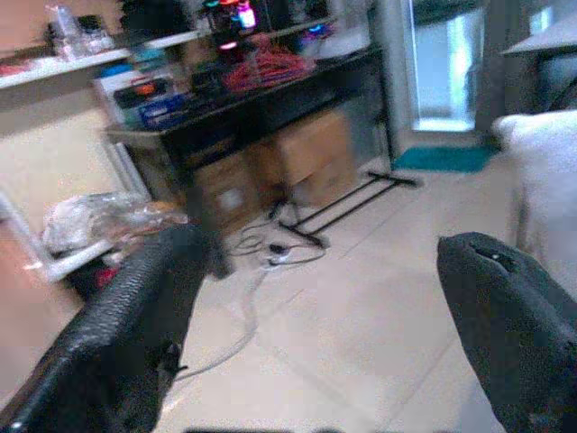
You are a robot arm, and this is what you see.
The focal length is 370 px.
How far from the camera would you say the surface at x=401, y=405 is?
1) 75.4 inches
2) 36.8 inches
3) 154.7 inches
2)
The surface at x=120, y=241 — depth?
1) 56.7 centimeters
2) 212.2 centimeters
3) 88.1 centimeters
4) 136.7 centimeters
4)
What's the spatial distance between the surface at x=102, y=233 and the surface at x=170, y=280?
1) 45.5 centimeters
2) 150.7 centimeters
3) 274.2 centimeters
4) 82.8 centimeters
2)
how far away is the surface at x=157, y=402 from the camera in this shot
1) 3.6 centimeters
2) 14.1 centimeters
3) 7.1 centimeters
3)
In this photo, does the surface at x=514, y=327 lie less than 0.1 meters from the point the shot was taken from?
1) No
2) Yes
2)
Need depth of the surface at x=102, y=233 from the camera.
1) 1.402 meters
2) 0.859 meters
1)
